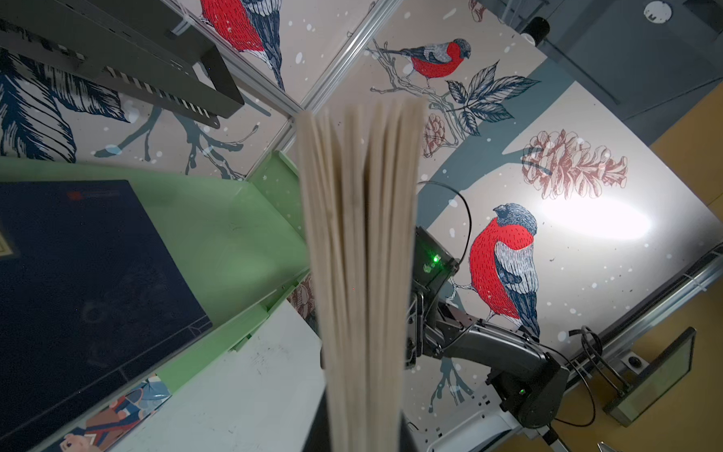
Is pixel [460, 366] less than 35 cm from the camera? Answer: no
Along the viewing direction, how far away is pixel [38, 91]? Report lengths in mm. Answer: approximately 371 mm
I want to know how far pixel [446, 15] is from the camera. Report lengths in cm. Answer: approximately 74.0 cm
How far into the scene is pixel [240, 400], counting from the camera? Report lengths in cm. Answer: approximately 50.9 cm
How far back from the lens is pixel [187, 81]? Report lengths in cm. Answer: approximately 33.4 cm
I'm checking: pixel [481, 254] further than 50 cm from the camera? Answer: yes
